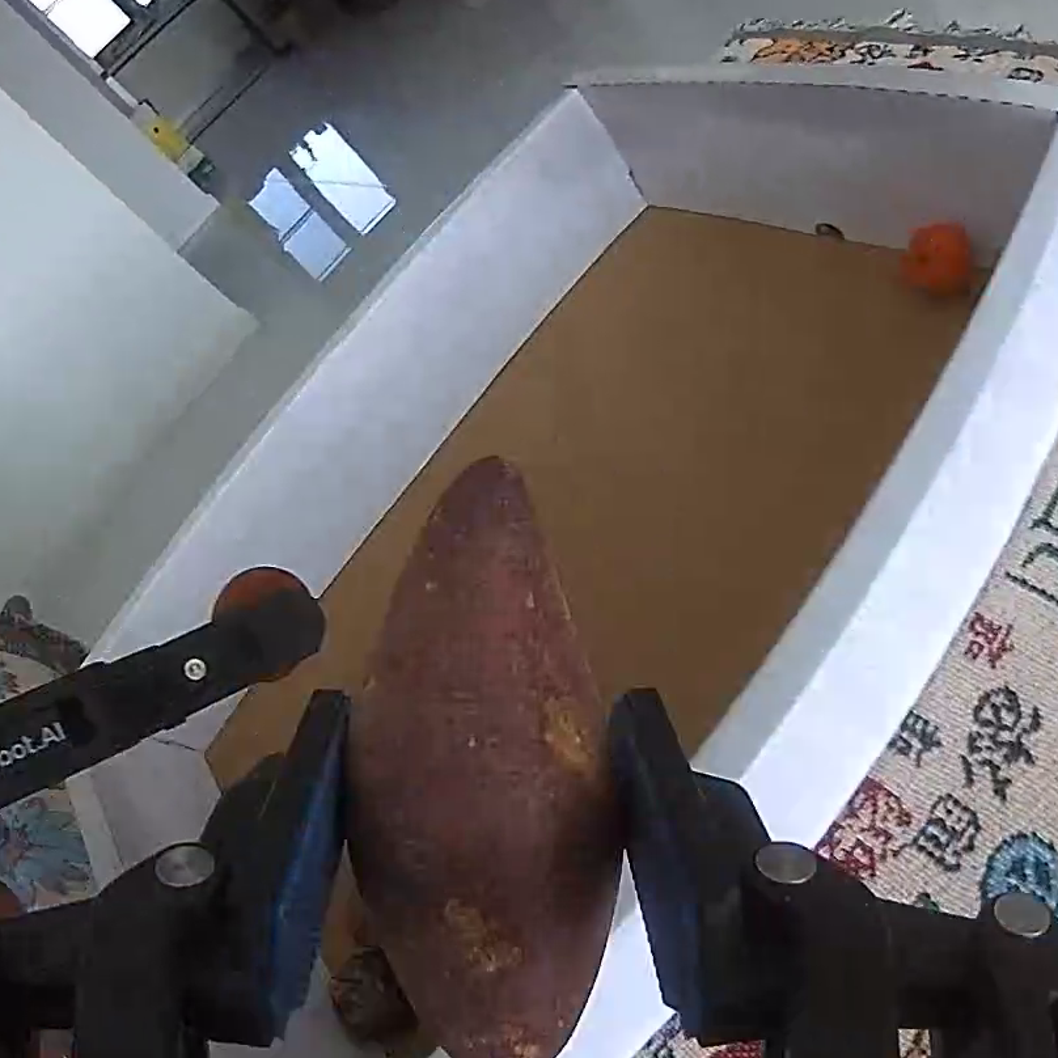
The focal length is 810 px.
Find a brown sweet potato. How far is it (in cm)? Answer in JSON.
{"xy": [485, 813], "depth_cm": 9.3}
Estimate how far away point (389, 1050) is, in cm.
27.1
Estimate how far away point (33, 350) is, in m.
1.708
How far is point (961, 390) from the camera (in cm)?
18.9
